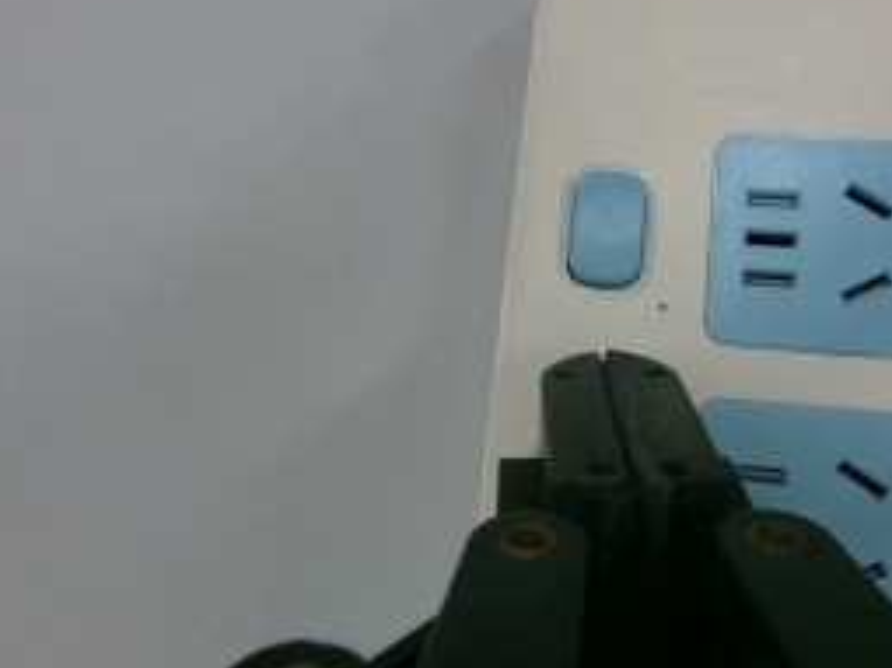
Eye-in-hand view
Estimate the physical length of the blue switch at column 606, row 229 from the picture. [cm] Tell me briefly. The physical length of the blue switch at column 606, row 229 comes to roughly 1.9 centimeters.
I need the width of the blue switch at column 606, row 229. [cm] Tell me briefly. The width across the blue switch at column 606, row 229 works out to 1.2 centimeters.
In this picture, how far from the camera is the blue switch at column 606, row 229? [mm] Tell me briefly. The distance between the lens and the blue switch at column 606, row 229 is 121 millimeters.
